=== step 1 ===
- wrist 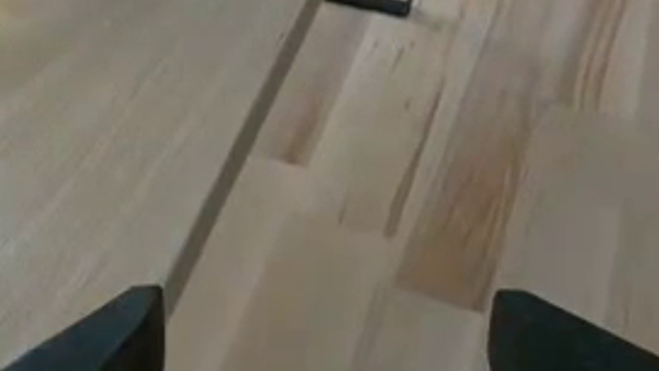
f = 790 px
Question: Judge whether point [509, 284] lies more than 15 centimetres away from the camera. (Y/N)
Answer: Y

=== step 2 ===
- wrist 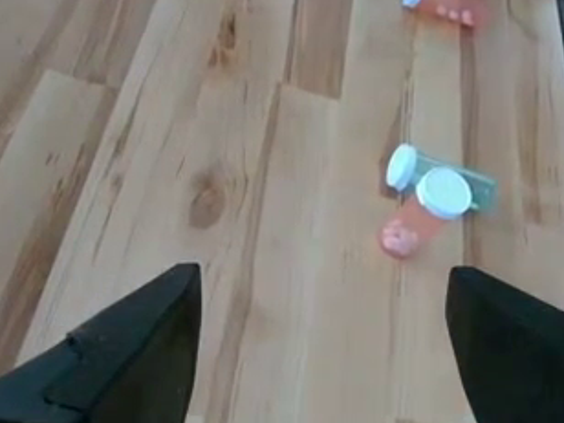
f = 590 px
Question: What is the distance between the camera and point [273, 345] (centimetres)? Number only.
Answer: 30.1

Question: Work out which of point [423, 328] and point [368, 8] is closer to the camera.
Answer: point [423, 328]

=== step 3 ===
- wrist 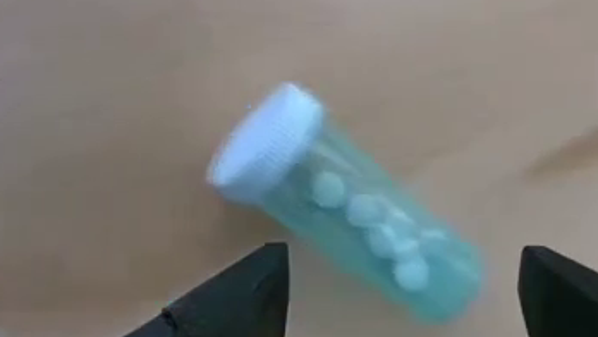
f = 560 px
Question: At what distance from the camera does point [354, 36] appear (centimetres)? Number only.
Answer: 13.9

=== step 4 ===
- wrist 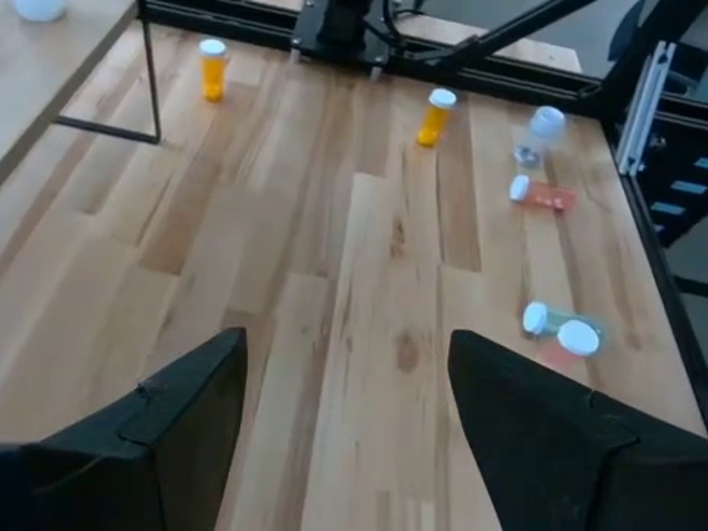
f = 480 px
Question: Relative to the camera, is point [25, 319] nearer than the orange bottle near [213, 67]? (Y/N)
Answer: Y

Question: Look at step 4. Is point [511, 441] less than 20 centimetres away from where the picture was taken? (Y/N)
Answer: Y

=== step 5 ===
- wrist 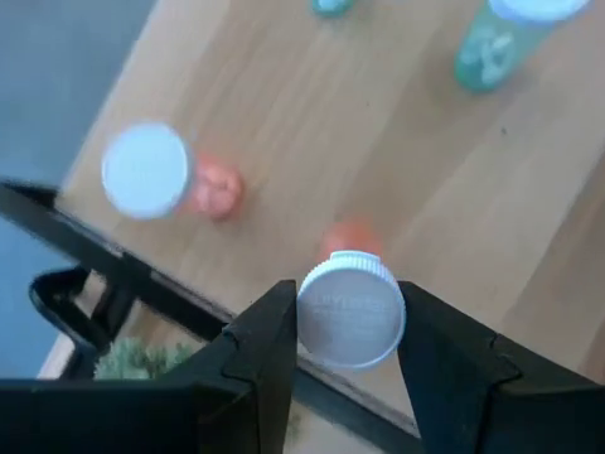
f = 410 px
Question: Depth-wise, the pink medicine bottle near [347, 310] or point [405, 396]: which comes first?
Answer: pink medicine bottle near [347, 310]

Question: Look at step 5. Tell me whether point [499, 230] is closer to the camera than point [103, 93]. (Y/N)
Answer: Y

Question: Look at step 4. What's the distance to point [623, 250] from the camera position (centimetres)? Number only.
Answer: 51.7

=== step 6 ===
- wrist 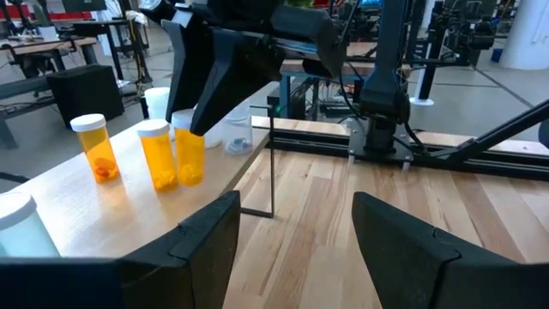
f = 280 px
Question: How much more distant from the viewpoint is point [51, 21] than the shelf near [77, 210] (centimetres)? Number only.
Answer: 290.1

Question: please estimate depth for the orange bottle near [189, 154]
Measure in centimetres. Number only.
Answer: 24.3

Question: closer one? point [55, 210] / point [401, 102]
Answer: point [55, 210]

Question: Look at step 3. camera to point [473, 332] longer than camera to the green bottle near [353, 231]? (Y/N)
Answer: Y

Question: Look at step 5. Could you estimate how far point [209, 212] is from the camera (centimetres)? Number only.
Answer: 16.9

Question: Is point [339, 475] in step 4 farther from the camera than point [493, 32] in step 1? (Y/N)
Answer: N

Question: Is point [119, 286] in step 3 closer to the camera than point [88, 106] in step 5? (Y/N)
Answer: Y

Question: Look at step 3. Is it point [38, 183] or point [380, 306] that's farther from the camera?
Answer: point [380, 306]

